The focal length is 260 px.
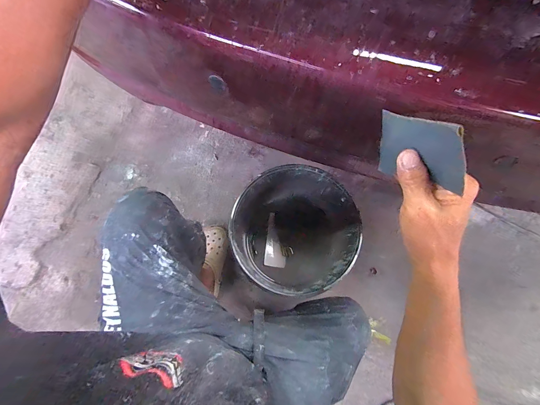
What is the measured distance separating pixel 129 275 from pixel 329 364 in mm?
435

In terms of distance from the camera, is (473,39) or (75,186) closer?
(473,39)

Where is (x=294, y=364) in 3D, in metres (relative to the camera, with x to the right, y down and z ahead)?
(0.051, 0.334, 0.524)

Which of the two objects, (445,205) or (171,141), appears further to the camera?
(171,141)

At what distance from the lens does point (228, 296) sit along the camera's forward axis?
82.4 cm

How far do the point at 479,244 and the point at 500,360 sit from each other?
0.359 metres

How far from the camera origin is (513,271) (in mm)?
852

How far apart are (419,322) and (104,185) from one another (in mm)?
1017

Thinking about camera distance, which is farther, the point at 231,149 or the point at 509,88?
the point at 231,149

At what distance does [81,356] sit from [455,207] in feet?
1.254

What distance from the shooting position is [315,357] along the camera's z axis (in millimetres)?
538

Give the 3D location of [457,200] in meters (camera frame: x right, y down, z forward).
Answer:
(0.172, -0.002, 0.235)

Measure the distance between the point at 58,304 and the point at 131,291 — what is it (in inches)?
24.50

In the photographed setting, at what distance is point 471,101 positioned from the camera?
0.863ft

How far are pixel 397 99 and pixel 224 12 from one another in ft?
0.722

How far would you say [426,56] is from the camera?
10.54 inches

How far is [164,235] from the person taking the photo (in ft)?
1.488

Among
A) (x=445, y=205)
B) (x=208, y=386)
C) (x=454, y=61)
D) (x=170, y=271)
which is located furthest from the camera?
(x=170, y=271)

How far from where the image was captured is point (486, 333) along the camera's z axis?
0.830 metres

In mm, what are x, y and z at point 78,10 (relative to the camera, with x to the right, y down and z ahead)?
(-190, -191, 253)

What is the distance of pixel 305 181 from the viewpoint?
0.762 metres

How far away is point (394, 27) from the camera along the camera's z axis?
0.896 feet

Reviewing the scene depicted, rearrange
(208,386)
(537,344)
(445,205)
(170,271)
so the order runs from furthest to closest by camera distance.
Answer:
(537,344), (170,271), (208,386), (445,205)
